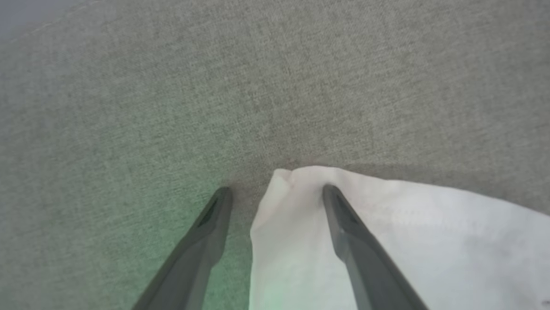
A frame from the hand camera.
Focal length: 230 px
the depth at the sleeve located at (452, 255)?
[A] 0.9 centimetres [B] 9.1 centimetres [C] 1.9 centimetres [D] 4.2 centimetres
B
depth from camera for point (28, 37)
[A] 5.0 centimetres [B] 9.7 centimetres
B
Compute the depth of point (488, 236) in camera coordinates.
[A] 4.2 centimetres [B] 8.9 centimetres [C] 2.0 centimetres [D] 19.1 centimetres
B
